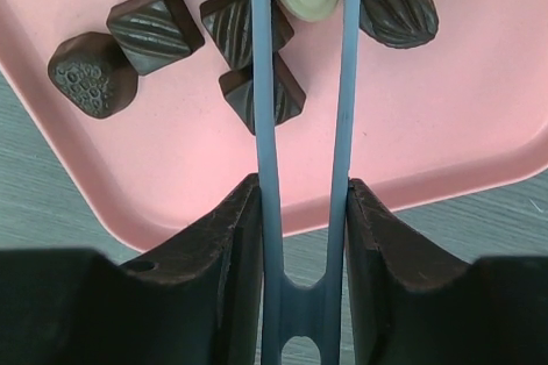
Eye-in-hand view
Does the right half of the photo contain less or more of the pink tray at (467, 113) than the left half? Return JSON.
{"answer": "more"}
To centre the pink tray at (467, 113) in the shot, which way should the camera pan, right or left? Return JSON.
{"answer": "right"}
